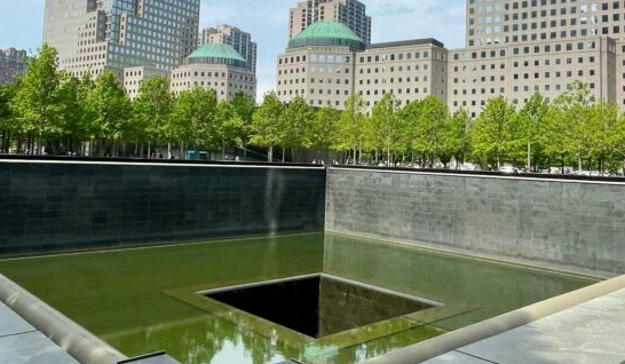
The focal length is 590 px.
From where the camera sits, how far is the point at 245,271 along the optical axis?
22.4 metres

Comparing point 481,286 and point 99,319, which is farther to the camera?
point 481,286

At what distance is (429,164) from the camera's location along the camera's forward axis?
77687 mm

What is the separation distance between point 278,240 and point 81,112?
27816 millimetres

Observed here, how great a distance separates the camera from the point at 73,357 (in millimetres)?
3324

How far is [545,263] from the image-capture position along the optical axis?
24784mm

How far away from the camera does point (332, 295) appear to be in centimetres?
2138

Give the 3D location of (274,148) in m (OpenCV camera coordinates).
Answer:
(-5.04, -4.74, 77.34)

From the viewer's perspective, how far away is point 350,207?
105 ft

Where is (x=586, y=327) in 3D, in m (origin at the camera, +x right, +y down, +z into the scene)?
(1.92, 1.00, 4.35)

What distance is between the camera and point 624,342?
3.99 meters

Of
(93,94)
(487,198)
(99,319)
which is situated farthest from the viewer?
(93,94)

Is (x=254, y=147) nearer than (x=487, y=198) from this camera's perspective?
No

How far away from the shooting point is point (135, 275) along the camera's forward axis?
20.6 meters

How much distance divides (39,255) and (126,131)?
116 feet

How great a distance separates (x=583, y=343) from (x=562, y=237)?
72.4 feet

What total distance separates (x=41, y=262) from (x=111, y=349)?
20.1 m

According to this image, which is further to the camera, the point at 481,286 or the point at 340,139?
the point at 340,139

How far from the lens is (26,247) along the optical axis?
21.8 m

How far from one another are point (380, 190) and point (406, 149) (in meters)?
42.6

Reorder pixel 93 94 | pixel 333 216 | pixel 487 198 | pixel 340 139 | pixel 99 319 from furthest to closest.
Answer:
pixel 340 139 → pixel 93 94 → pixel 333 216 → pixel 487 198 → pixel 99 319

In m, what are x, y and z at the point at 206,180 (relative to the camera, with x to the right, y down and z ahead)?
(-4.86, -0.21, 27.33)

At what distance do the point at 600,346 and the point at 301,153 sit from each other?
2995 inches
